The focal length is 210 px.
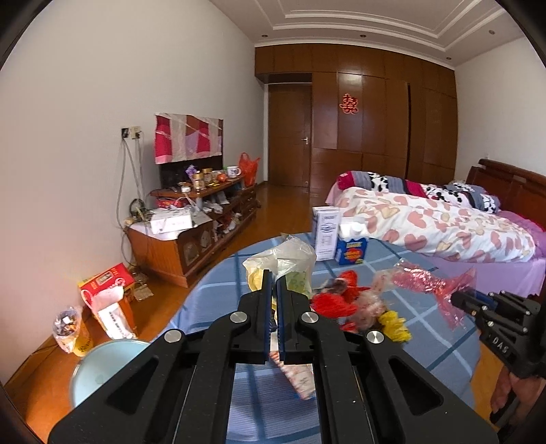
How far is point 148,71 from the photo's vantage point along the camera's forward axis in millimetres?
1093

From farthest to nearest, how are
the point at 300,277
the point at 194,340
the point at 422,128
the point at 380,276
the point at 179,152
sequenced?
1. the point at 422,128
2. the point at 179,152
3. the point at 380,276
4. the point at 300,277
5. the point at 194,340

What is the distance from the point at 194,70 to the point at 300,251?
90.90 inches

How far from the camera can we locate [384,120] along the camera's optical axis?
275.1 cm

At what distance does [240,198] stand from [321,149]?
1.969 m

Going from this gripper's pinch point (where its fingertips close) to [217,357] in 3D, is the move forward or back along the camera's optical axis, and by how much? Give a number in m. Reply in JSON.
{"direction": "back", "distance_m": 0.073}

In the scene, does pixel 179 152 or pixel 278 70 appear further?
pixel 278 70

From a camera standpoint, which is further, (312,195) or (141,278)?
(312,195)

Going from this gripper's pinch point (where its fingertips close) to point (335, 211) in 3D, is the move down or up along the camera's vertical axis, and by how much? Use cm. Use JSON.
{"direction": "up", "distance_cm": 6.6}

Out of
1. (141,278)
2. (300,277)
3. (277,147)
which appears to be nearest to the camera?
(300,277)

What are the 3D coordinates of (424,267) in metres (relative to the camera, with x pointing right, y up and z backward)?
(0.398, -0.112, -0.444)

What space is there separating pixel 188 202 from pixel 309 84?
3422mm

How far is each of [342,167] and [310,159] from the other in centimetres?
61.9

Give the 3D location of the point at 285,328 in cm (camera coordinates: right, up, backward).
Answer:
(0.5, -4.1, -7.8)

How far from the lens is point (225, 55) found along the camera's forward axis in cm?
205.0

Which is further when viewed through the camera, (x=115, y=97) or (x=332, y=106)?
(x=332, y=106)

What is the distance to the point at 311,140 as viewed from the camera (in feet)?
10.921

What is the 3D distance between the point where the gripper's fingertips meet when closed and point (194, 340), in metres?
0.069

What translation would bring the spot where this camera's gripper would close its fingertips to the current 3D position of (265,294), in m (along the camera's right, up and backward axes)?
(-0.004, 0.001, 0.032)

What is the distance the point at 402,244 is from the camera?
0.809 meters

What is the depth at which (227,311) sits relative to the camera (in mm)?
346

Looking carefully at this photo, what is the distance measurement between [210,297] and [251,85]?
3.622m

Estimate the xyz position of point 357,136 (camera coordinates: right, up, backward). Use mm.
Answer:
(1355, 1428, -3006)

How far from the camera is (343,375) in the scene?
0.159 feet

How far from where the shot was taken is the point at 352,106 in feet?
9.319

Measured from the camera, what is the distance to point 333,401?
0.039 meters

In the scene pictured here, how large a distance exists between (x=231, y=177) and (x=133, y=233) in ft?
3.287
